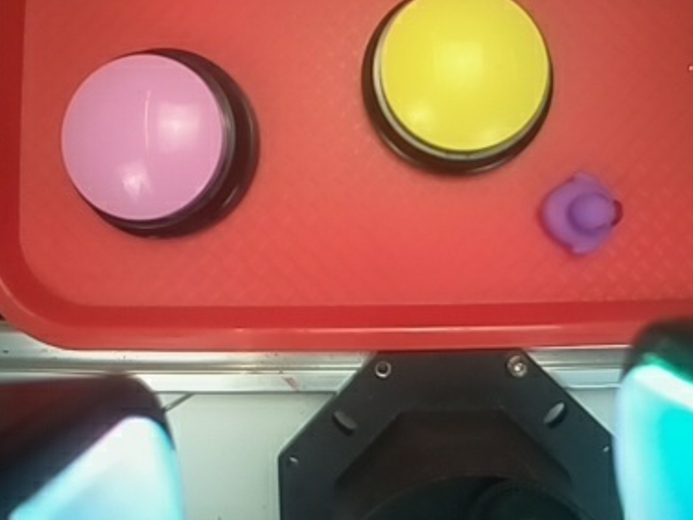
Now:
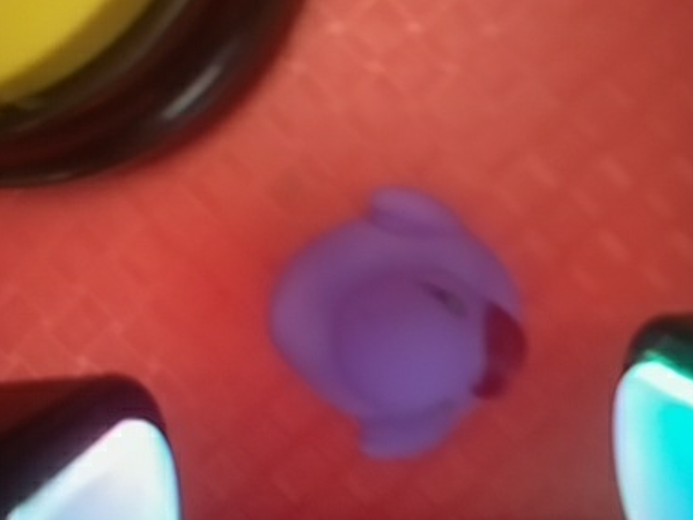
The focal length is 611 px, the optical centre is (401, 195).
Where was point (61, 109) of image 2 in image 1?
[501, 152]
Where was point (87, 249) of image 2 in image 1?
[479, 198]
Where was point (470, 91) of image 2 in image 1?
[599, 144]
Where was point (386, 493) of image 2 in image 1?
[577, 277]
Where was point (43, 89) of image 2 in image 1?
[501, 147]
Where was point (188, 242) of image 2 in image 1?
[512, 195]
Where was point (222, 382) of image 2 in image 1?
[523, 240]
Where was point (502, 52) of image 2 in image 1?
[608, 131]
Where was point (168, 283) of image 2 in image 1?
[505, 208]
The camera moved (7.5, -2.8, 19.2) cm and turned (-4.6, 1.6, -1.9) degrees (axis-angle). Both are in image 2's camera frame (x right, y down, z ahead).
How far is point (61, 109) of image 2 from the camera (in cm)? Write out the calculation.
Same point in image 1: (501, 152)
Lens distortion: too large to triangulate
Estimated depth ≈ 6.8 cm
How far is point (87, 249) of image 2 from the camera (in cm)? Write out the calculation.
Same point in image 1: (479, 198)
Lens distortion: small
With the camera's turn undone = (479, 198) rotated by (4.6, -1.6, 1.9) degrees = (463, 151)
Parallax in x = 463 − 87 = 376 px
Pixels from centre = 463 − 401 = 62 px
Depth = (focal length × move right − pixels from centre × move ahead) / parallax = (611 × 7.5 − 62 × 19.2) / 376 = (4582.5 − 1190.4) / 376 = 3392.1 / 376 = 9.0 cm
